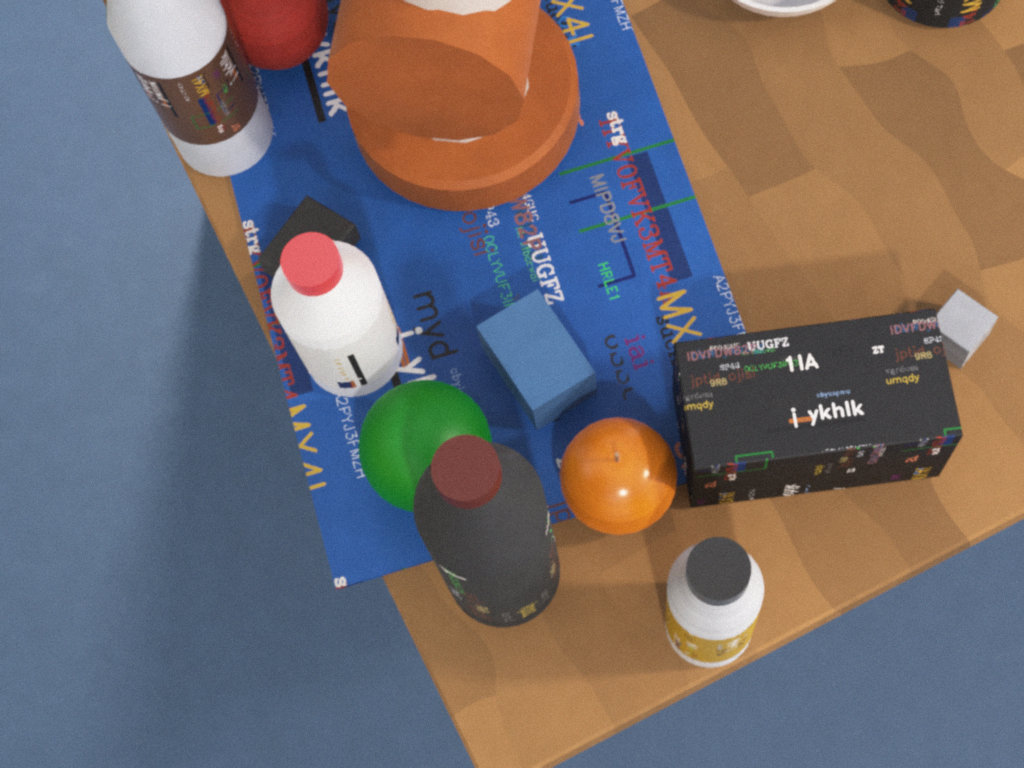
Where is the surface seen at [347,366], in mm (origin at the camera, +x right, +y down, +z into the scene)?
(-90, -10, 872)

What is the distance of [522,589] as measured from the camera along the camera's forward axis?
79.6cm

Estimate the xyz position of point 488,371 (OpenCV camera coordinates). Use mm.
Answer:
(-13, -7, 916)

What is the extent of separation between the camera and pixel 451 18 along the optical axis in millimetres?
798

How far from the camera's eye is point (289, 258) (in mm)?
808

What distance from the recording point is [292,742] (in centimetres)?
154.3

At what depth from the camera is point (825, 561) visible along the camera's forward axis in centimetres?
86.6

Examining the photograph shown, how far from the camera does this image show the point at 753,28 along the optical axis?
0.981 metres

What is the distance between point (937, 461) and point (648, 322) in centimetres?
18.1

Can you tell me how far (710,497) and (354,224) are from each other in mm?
261

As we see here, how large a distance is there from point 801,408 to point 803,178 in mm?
187

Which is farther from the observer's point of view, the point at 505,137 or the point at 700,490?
the point at 505,137

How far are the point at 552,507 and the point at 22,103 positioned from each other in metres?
1.160

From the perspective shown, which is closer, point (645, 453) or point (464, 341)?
point (645, 453)

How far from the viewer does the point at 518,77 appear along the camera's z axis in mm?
825

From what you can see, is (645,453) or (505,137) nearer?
(645,453)

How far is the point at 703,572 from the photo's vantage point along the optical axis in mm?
737
